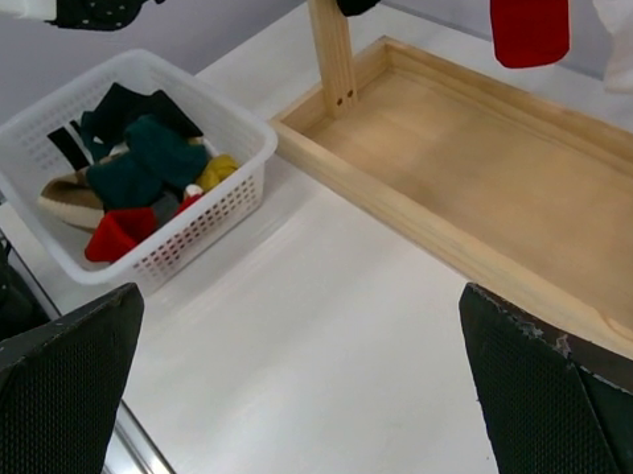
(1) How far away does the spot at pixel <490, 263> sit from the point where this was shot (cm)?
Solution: 49.4 cm
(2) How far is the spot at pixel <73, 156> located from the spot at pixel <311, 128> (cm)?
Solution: 33.7 cm
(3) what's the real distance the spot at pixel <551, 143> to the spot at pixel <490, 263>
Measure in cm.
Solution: 23.1 cm
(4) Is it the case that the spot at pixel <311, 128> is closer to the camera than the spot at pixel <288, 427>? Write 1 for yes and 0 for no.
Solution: 0
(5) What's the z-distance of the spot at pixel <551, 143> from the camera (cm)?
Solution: 63.0 cm
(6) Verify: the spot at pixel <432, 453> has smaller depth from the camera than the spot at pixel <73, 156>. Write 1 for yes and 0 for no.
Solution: 1
